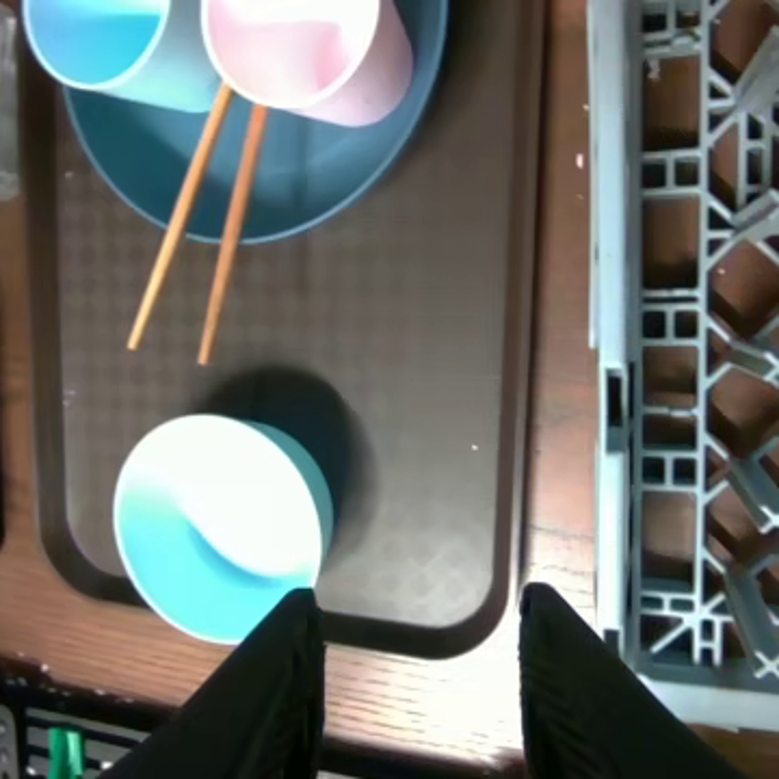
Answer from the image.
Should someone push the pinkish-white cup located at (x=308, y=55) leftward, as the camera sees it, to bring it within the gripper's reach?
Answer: No.
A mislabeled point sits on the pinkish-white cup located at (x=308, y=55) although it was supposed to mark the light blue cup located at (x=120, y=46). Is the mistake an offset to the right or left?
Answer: Right.
